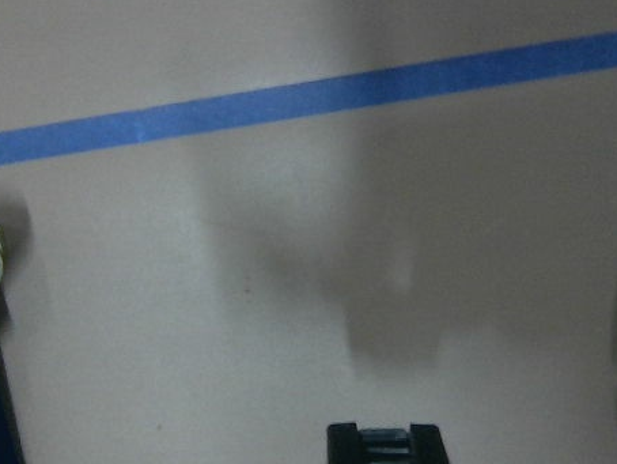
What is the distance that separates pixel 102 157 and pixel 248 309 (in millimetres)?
65

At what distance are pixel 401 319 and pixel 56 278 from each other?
0.111 m

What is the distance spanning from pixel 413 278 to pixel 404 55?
0.220 feet

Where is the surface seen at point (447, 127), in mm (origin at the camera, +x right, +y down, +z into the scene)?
(41, -31, 185)

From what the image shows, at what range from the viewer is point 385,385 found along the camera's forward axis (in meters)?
0.203

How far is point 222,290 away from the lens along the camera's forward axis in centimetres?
20.1

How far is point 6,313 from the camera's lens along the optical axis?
0.209 m

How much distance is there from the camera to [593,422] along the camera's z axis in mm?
199

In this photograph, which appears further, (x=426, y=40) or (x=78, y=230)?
(x=78, y=230)

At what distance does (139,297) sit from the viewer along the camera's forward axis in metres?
0.204

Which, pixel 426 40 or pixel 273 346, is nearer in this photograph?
pixel 426 40

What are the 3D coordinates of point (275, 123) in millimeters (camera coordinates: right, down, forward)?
(-10, -33, 189)

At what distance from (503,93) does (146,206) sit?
0.113 metres

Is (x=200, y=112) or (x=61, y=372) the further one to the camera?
(x=61, y=372)

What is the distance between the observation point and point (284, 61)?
186mm

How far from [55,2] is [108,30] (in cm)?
1.7

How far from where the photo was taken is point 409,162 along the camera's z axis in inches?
7.41

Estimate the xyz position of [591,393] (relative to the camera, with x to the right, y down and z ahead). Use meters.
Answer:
(0.090, 0.052, 0.197)

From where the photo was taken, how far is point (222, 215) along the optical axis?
197 mm

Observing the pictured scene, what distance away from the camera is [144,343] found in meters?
0.207

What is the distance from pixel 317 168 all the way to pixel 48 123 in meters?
0.083
